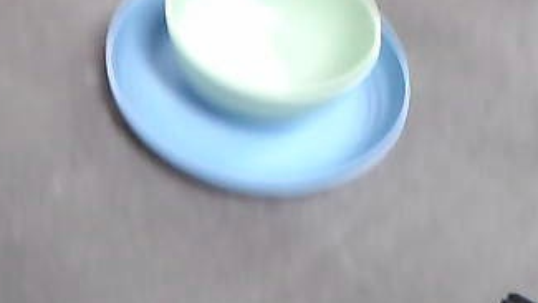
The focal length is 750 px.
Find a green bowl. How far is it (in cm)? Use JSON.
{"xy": [272, 22], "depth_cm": 52.6}
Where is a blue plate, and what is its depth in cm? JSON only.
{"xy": [317, 151], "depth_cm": 47.4}
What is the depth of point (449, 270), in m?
0.440
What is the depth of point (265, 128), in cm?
48.0
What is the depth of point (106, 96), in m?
0.489
